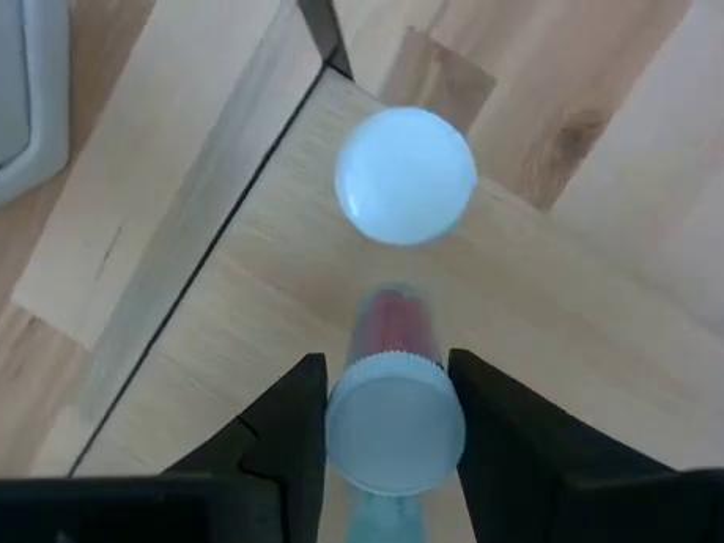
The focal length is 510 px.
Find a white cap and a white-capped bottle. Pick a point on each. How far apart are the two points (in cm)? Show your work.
White cap: at (394, 449), depth ≈ 8.8 cm
White-capped bottle: at (408, 175), depth ≈ 9.7 cm
Gap across the image ≈ 4.9 cm
Depth gap = 9.7 - 8.8 = 0.9 cm
Straight-line distance = sqrt(gap across the image^2 + depth gap^2) = sqrt(4.9^2 + 0.9^2) = 5.0 cm
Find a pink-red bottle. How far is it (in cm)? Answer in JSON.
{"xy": [392, 321], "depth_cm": 11.2}
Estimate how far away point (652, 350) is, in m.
0.186
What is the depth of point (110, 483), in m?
0.036
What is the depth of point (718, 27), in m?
0.184
